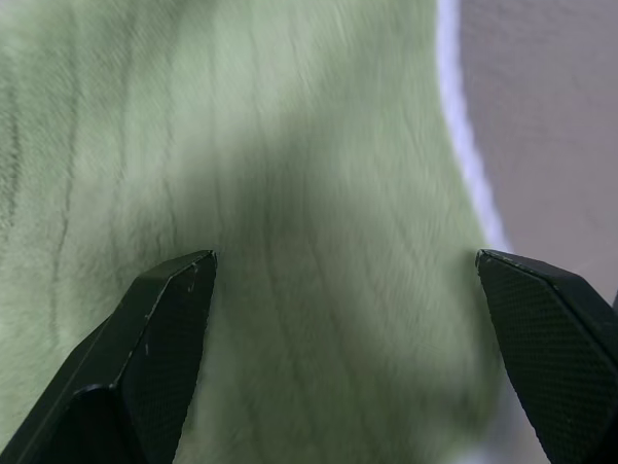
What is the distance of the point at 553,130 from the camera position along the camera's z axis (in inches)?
6.14

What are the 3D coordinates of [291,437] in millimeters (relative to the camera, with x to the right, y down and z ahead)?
(-4, 43, 85)

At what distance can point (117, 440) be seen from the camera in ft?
0.198

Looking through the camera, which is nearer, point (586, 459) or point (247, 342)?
point (586, 459)

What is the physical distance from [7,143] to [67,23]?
0.030 meters

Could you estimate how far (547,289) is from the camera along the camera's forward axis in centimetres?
7.4

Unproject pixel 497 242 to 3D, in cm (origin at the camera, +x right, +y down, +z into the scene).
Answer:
(5.3, 0.3, 11.3)

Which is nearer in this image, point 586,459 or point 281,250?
point 586,459

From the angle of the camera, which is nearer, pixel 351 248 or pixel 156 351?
pixel 156 351

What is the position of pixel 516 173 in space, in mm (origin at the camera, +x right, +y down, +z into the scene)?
(71, -20, 138)

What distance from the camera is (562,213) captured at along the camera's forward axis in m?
0.135

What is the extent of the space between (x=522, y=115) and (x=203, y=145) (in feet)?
0.403

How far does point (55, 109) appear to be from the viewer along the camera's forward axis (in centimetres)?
8.6

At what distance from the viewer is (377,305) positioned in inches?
3.85

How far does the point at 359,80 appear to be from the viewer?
11.4 centimetres

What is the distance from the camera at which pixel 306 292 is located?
0.098 m

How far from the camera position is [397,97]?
0.115 meters

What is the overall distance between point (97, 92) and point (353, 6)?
0.076 meters

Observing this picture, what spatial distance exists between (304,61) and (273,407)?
88 mm

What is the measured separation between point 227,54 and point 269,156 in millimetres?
30

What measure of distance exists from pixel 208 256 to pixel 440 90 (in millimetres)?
83
